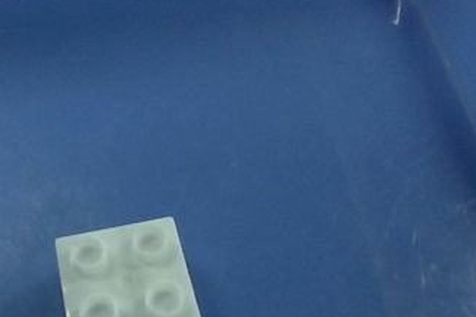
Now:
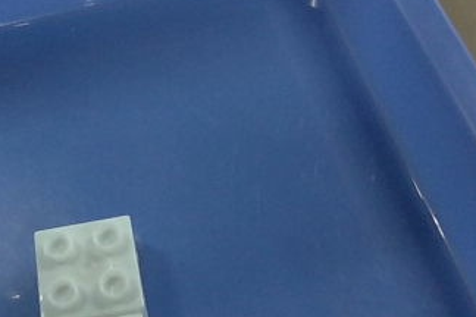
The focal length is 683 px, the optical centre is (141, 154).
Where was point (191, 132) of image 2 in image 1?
[252, 127]
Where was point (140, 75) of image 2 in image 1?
[198, 59]
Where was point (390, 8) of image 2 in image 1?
out of view
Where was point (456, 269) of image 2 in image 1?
out of view
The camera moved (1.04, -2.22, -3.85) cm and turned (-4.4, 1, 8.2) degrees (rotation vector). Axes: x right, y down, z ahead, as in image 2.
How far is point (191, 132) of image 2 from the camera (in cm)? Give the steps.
In image 1: (252, 127)
Lens distortion: small
Corrected for the turn = (252, 127) rotated by (4.4, -1, -8.2) degrees = (232, 60)
Disparity in y = 60 - 132 = -72 px
Pixels from centre = 60 - 154 = -94 px
Depth = (focal length * move down - pixels from centre * move ahead) / disparity = (683 * (-2.22) - (-94) * (-3.85)) / (-72) = (-1516.26 - 361.9) / (-72) = -1878.16 / (-72) = 26.1 cm
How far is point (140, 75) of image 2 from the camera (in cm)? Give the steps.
In image 1: (198, 59)
Lens distortion: small
Corrected for the turn = (198, 59) rotated by (4.4, -1, -8.2) degrees = (169, -1)
Disparity in y = -1 - 75 = -76 px
Pixels from centre = -1 - 154 = -155 px
Depth = (focal length * move down - pixels from centre * move ahead) / disparity = (683 * (-2.22) - (-155) * (-3.85)) / (-76) = (-1516.26 - 596.75) / (-76) = -2113.01 / (-76) = 27.8 cm
